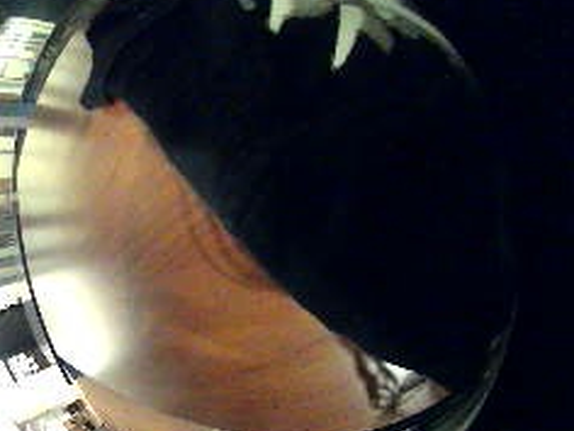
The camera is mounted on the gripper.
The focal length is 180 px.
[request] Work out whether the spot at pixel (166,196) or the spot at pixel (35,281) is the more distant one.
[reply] the spot at pixel (35,281)
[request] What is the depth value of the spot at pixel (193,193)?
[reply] about 6.9 cm
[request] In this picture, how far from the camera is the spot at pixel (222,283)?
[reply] about 6.7 cm
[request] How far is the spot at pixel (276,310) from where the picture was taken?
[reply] about 6.5 cm
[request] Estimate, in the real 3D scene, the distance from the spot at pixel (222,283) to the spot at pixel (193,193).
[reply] about 4.0 cm
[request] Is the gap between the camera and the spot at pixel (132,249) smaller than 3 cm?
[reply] no
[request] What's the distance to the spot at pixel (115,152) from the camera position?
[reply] about 7.4 cm
